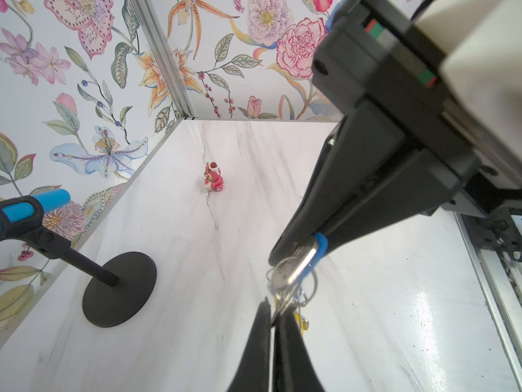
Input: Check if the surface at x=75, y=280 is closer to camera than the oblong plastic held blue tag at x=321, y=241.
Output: no
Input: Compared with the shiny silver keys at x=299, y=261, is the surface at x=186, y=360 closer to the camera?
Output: no
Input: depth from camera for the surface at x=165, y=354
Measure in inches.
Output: ~12.8 inches
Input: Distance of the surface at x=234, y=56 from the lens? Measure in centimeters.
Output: ~63.0 centimeters
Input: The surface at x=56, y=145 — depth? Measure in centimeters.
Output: ~47.1 centimeters
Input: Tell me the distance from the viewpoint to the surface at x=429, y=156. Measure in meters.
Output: ~0.072 meters
